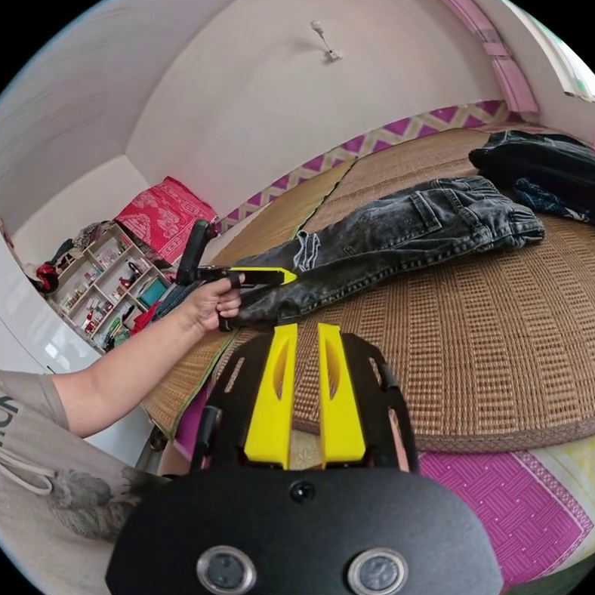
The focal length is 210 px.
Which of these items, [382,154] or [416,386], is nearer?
[416,386]

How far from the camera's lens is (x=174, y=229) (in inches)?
100.79

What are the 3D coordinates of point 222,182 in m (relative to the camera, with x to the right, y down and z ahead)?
(-0.974, -1.507, 2.520)

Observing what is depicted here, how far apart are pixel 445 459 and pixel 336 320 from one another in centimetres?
25.9

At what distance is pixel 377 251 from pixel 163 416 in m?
0.597

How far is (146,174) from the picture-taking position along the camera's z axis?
2.734 meters

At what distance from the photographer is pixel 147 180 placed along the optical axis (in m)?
2.831

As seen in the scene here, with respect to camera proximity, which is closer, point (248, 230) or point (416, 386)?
point (416, 386)

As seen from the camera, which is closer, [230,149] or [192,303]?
[192,303]

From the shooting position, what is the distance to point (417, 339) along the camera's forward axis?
245mm

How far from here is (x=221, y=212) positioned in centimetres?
288.3

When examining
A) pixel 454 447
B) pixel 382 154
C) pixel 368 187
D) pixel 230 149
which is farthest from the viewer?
pixel 230 149

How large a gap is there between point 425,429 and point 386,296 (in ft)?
0.703

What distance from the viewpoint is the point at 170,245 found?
2.503 m

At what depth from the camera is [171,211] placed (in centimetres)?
256.8

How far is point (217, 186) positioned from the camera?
2586 millimetres

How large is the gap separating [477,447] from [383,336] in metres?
0.185

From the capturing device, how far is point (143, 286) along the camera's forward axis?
8.456 feet

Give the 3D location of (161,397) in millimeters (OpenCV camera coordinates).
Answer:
(-387, 264, 490)

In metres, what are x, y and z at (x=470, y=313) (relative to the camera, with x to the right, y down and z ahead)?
(0.222, 0.014, 0.222)

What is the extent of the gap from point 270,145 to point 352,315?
2.369 meters

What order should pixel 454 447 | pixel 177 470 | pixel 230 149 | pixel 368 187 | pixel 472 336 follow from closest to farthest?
pixel 454 447, pixel 472 336, pixel 177 470, pixel 368 187, pixel 230 149

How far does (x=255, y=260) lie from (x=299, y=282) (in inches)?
13.68
